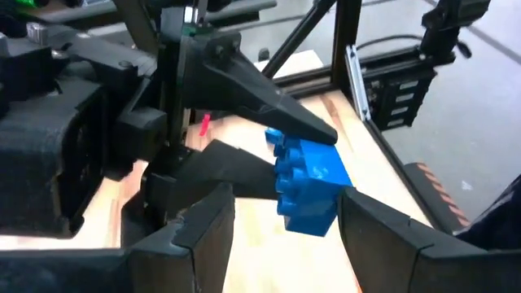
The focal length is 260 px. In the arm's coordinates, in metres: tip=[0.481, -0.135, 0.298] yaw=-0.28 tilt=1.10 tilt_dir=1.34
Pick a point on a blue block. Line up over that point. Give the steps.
Blue block: at (310, 170)
Going straight down, the gripper lands at: (287, 195)
Error right in the image ≈ 0.010 m
Error up in the image ≈ 0.005 m
Image right, in the arm's axes = (cos(yaw), sin(yaw)) = (cos(-0.28), sin(-0.28)) = (0.961, -0.276)
Image up, in the arm's axes = (-sin(yaw), cos(yaw)) = (0.276, 0.961)
Move = error right * image right + error up * image up = 0.010 * (0.961, -0.276) + 0.005 * (0.276, 0.961) = (0.011, 0.002) m
New position = tip + move = (0.481, -0.135) + (0.011, 0.002) = (0.492, -0.133) m
Distance to move = sqrt(0.011^2 + 0.002^2) = 0.011 m
Lined up to begin with (within 0.02 m)? 0.011 < 0.02, so yes
